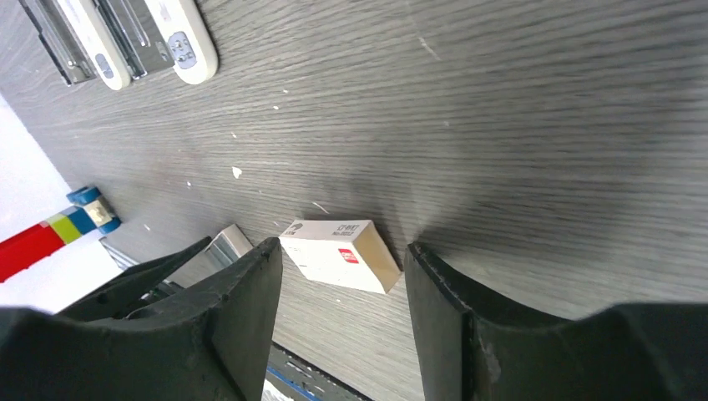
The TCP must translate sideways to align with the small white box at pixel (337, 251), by 2 millimetres left.
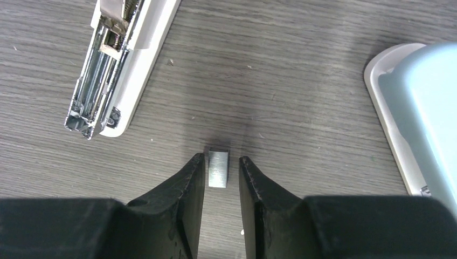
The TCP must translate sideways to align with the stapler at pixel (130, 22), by 38 millimetres left.
